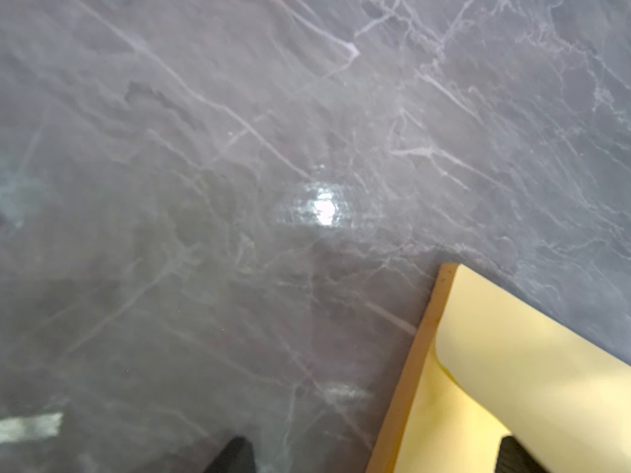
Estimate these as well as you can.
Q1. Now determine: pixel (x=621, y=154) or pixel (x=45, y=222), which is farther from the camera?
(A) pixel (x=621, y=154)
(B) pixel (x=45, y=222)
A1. A

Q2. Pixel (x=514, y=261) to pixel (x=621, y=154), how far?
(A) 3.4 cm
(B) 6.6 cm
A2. B

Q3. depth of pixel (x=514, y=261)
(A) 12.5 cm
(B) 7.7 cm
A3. A

